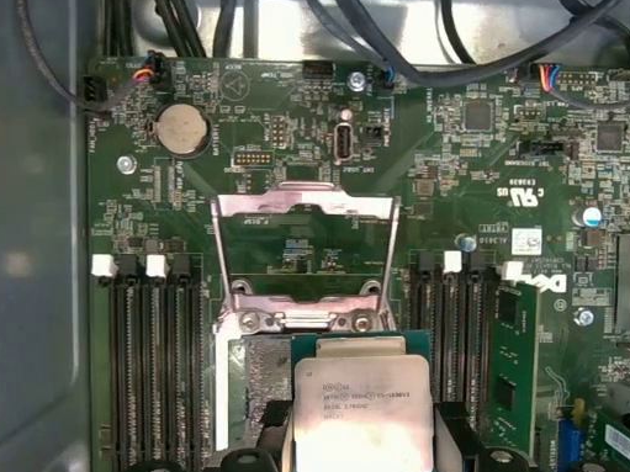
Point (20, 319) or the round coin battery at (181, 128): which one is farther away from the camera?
the round coin battery at (181, 128)
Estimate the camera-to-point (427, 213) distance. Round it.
20 centimetres
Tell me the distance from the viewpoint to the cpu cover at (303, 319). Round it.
20 centimetres
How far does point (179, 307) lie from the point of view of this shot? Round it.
21 centimetres
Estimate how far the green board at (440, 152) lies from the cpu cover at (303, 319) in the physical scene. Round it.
9 centimetres
